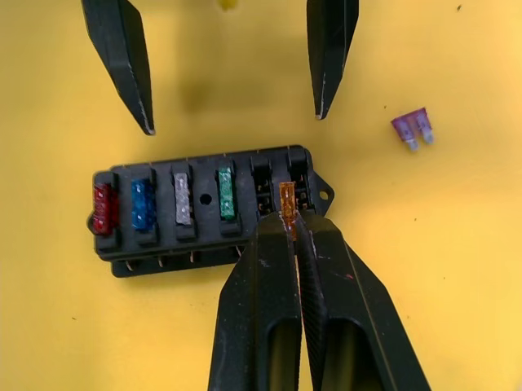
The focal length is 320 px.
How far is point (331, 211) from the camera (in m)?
0.154
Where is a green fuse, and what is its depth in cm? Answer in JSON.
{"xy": [227, 208], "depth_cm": 11.9}
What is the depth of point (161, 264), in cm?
13.5
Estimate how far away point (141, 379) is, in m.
0.135
